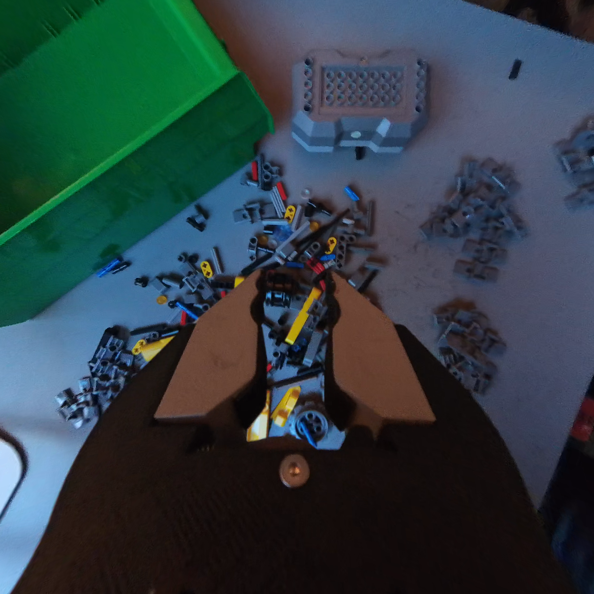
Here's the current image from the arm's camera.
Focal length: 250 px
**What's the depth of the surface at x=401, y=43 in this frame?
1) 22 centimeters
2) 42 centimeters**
1

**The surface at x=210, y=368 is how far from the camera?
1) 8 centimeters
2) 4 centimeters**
1

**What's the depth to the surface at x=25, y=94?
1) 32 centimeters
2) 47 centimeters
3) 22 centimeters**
3

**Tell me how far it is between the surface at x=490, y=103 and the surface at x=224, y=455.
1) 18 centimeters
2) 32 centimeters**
2

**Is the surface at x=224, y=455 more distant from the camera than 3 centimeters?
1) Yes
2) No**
1

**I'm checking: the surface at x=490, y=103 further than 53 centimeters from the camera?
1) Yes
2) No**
2

